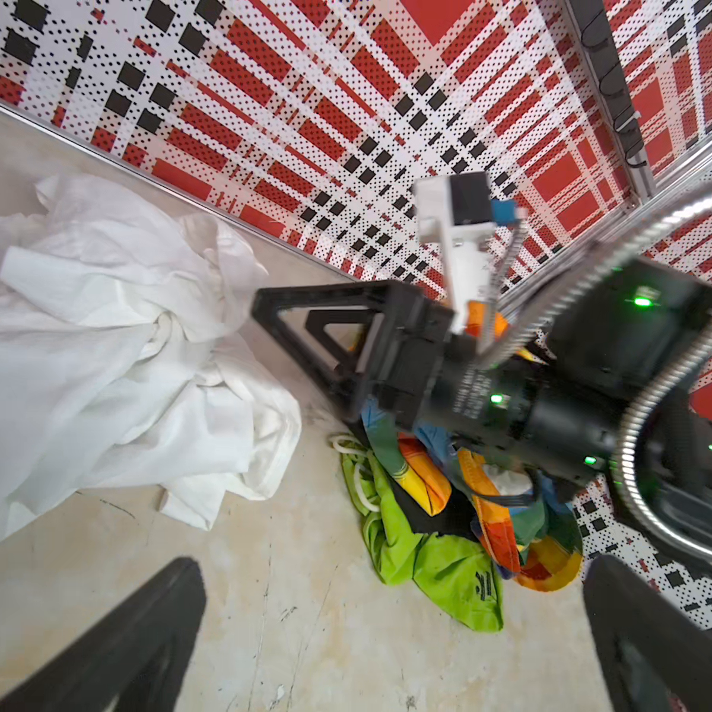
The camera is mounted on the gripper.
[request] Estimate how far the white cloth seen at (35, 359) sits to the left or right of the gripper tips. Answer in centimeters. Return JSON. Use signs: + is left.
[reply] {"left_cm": 17.3}
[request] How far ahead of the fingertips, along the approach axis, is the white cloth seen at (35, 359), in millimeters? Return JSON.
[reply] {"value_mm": 115}
